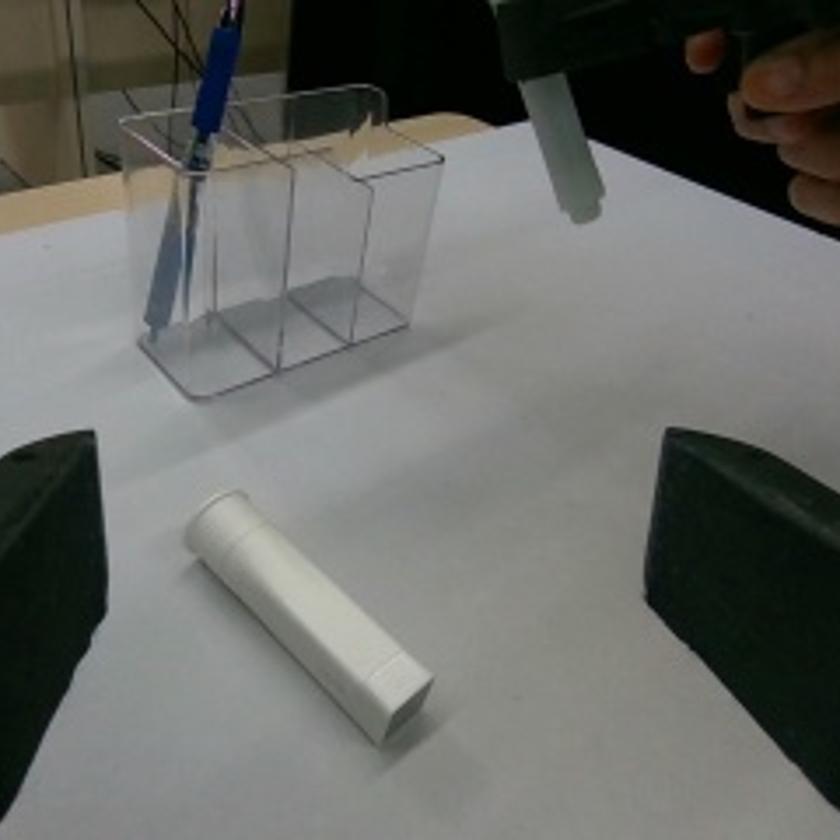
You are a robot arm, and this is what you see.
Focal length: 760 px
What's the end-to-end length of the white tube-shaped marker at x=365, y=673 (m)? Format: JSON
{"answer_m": 0.089}
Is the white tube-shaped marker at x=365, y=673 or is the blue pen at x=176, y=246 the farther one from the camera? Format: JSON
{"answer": "blue pen"}
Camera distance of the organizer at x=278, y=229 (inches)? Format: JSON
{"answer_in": 11.5}
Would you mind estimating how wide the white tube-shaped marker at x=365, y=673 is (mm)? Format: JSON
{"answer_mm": 22}
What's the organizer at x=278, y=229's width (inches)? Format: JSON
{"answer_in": 5.2}
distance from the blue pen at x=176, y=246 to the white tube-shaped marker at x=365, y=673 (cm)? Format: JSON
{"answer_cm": 16.7}
